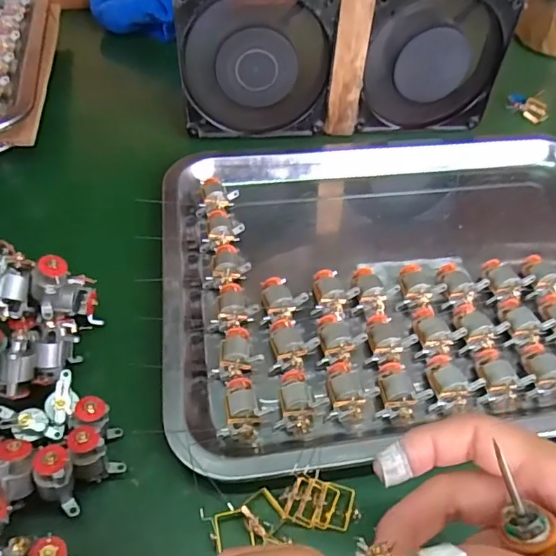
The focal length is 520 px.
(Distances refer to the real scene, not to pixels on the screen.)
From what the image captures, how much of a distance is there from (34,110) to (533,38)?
0.526 m

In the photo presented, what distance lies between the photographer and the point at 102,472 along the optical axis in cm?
26.1

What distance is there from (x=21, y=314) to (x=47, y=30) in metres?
0.342

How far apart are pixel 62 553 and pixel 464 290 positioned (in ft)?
0.869

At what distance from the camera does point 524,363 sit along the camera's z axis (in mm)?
312

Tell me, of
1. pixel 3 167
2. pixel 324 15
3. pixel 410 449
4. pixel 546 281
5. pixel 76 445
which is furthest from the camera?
pixel 3 167

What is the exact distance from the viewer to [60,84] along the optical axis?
0.584 m

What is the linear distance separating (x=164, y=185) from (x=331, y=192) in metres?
0.190

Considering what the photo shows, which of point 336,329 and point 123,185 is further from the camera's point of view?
point 123,185

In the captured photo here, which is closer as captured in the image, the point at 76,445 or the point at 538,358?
the point at 76,445

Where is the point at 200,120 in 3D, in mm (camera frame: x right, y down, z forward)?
(-65, -132, 445)

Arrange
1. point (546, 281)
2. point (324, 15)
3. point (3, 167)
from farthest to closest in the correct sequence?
1. point (3, 167)
2. point (324, 15)
3. point (546, 281)

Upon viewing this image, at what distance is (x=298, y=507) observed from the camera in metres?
0.251

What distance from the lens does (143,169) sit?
477 millimetres

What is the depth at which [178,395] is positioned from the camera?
28.5cm

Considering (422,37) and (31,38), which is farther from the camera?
(31,38)

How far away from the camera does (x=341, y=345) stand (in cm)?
30.7

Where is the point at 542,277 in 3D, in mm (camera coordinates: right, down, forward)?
(178, 0, 347)

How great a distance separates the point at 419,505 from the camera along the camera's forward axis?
195mm

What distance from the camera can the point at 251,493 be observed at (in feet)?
0.862

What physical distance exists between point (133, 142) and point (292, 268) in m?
0.247

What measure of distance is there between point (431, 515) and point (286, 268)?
479 mm

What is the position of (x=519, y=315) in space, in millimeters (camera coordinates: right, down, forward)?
(154, 24, 329)
